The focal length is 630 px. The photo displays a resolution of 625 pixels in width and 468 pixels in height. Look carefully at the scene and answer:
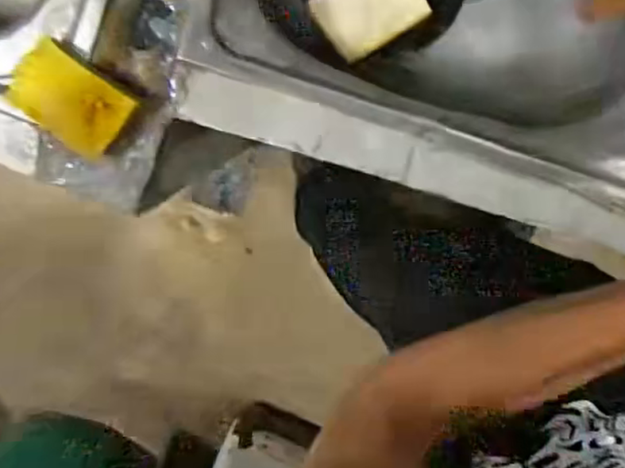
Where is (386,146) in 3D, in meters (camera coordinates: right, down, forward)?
(0.071, -0.090, 0.606)

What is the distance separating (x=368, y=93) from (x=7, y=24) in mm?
492

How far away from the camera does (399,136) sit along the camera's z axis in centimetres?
60.1

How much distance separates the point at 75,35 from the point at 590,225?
520 mm

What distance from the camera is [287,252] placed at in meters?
1.555

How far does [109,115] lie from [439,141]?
0.320 m

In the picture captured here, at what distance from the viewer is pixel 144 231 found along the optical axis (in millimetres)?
1408

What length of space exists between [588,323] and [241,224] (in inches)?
41.66

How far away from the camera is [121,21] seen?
1.903 feet

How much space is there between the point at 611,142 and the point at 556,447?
1.012 ft

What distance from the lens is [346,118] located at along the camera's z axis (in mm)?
599

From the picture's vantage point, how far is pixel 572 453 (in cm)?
37.7

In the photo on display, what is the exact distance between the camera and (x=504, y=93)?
59.6 cm

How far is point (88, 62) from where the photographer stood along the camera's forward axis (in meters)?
0.583

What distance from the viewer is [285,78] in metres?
0.587

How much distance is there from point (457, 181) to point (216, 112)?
0.243 metres

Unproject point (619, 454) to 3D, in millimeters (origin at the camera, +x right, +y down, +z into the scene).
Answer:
(167, 117, 365)

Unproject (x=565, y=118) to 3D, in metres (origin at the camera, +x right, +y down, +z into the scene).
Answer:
(0.237, -0.112, 0.584)

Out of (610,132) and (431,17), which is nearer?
(610,132)
